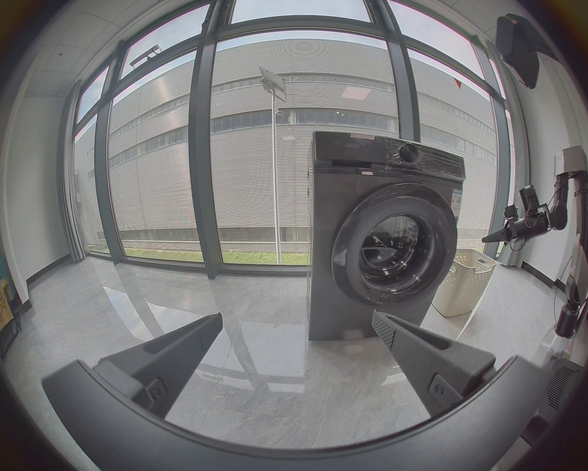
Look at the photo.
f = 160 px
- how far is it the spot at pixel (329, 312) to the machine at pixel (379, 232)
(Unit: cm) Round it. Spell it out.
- thirty-five centimetres
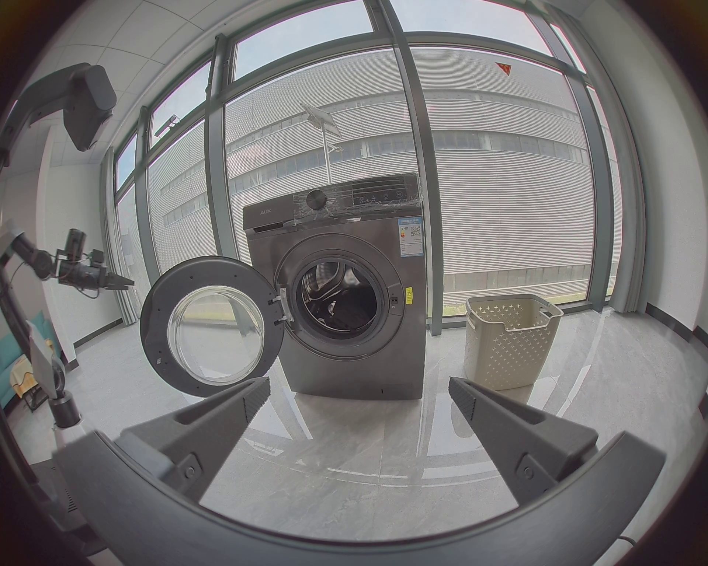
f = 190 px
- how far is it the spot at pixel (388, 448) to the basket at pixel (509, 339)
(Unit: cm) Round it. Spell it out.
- fifty-seven centimetres
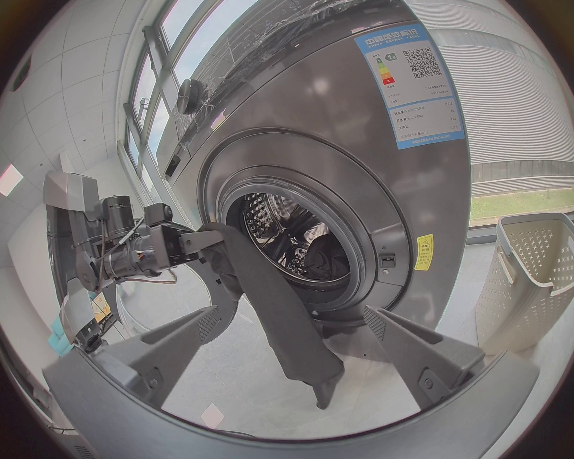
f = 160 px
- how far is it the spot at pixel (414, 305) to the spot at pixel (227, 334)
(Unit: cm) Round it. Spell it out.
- eighty-seven centimetres
